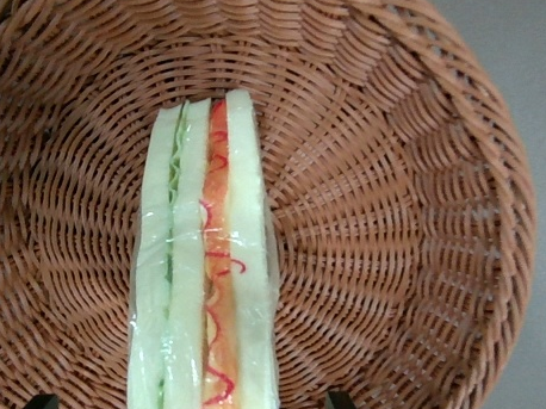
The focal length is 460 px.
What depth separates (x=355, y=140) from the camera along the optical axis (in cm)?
23.5

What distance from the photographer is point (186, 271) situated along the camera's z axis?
168 millimetres

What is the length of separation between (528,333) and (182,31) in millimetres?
257

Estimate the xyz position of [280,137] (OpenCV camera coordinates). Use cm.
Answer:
(0.4, -3.4, 23.5)

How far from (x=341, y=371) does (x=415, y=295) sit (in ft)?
0.20

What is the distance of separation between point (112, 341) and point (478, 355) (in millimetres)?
198

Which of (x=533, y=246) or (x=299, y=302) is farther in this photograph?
(x=299, y=302)

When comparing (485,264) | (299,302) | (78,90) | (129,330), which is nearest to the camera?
(129,330)

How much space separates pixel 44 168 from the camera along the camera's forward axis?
24.6cm

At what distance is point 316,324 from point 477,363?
83 millimetres

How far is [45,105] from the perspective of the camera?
23.2 cm

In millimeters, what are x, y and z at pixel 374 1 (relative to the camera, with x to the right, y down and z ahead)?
(39, -78, 181)

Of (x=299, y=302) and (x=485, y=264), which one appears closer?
(x=485, y=264)

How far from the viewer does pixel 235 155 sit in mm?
190

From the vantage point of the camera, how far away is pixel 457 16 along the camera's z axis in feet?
0.78

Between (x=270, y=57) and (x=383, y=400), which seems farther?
(x=383, y=400)

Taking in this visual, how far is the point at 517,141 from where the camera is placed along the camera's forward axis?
192mm

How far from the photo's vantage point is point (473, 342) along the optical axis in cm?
21.9

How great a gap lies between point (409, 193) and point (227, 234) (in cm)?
11.3

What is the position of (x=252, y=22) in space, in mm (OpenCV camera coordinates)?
(-10, -85, 217)

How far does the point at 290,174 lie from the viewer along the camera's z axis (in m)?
0.24

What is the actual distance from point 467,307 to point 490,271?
2.4 centimetres

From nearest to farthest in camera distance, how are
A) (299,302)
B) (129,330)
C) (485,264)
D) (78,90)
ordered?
(129,330) → (485,264) → (78,90) → (299,302)
